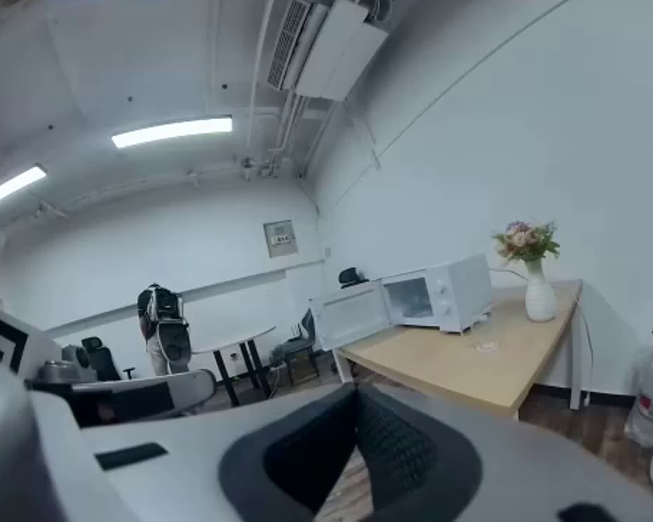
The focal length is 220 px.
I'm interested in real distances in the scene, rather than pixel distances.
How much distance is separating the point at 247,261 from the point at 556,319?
332.3cm

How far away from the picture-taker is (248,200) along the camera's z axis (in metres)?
3.339

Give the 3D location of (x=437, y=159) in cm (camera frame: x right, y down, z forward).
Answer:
(79.6, -77.2, 140.2)

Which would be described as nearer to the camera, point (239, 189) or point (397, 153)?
point (397, 153)

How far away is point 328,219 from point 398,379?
2.883 m

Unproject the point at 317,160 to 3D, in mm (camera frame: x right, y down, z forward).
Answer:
(-169, -1559, 3254)

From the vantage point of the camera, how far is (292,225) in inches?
138.40

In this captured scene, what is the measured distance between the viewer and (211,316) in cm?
285.2

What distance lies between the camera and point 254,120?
2.472 metres

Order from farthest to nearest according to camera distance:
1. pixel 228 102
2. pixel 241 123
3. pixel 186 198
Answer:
pixel 186 198, pixel 241 123, pixel 228 102

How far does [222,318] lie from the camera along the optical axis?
2900 mm

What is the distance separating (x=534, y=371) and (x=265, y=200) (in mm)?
3645

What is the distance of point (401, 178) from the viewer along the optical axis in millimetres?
1782

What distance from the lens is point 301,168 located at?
3582 millimetres

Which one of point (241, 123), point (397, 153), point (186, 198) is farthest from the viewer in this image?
point (186, 198)

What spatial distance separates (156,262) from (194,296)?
2.398ft

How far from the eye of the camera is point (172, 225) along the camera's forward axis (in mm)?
2886

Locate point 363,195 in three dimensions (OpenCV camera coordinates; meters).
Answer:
(0.397, -0.744, 2.361)

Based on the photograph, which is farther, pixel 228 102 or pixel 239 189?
pixel 239 189

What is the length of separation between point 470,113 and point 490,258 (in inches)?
37.96

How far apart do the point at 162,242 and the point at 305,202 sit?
228.0 centimetres

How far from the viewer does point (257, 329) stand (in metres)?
2.797

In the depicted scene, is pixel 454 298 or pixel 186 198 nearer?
pixel 454 298
